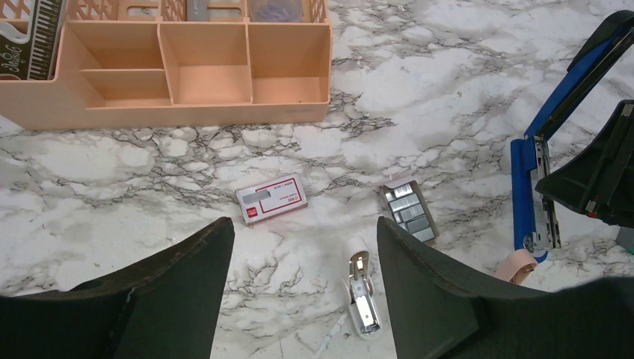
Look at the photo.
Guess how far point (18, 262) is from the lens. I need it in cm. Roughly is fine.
The depth is 31 centimeters.

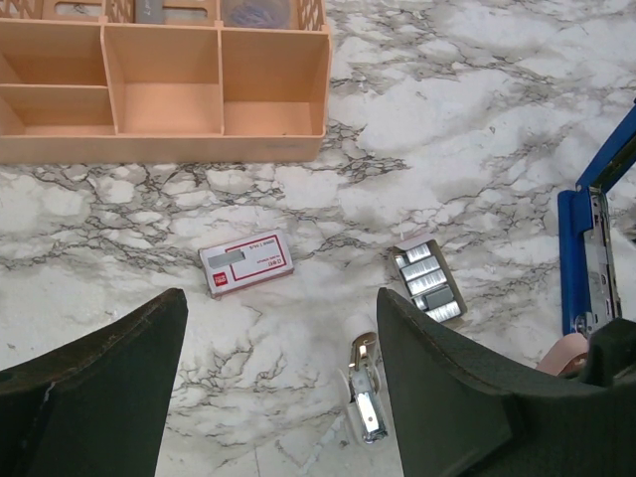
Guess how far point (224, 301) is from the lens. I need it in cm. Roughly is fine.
The depth is 34 centimeters.

